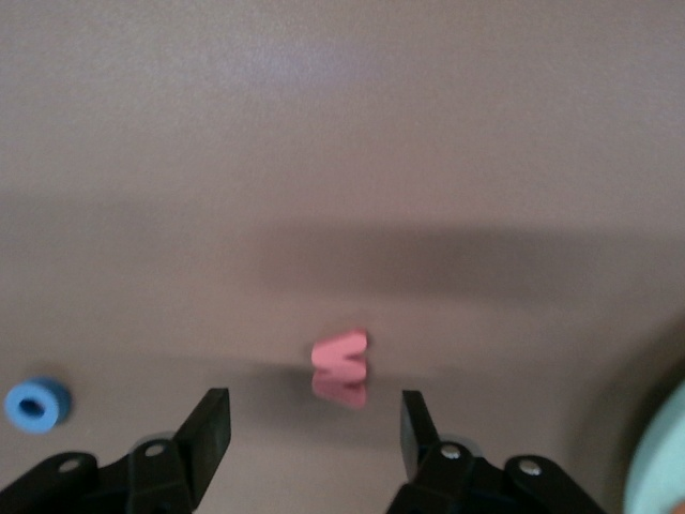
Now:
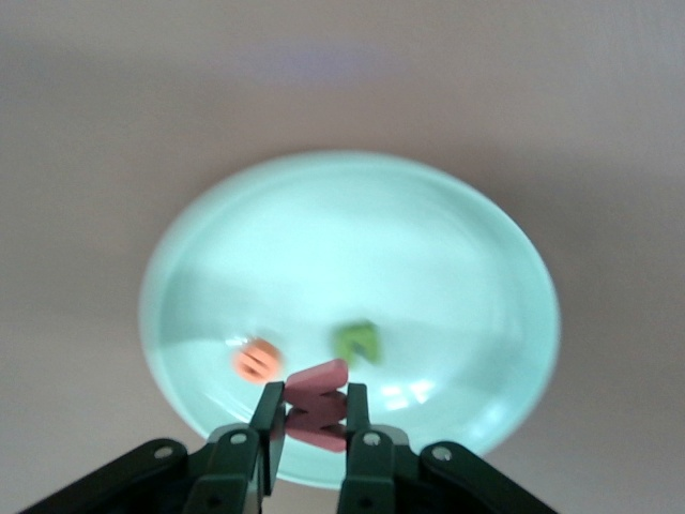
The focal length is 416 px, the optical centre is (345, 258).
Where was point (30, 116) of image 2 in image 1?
[507, 292]
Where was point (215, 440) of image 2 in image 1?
on the gripper
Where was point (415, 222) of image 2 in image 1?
out of view
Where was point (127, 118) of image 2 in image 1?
[608, 282]
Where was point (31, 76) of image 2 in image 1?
[520, 255]
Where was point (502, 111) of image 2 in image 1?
out of view
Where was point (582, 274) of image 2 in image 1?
out of view
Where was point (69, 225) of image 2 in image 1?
[516, 397]
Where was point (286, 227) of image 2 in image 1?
out of view
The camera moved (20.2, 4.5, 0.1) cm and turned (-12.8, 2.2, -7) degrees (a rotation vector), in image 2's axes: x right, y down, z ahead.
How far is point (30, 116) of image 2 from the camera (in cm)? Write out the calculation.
Match in image 1: (507, 292)
Lens distortion: small
With the camera's turn undone = (507, 292) rotated by (12.8, -2.2, 7) degrees = (489, 217)
Shift in x = 489 - 30 = 459 px
Pixels from centre = 489 - 345 = 144 px
Depth = (focal length * move right - pixels from centre * move ahead) / shift = (416 * 20.2 - 144 * 0.1) / 459 = (8403.2 - 14.4) / 459 = 8388.8 / 459 = 18.3 cm
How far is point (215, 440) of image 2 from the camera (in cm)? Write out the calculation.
Match in image 1: it moves with the camera, so can't triangulate
Depth: about 12.2 cm
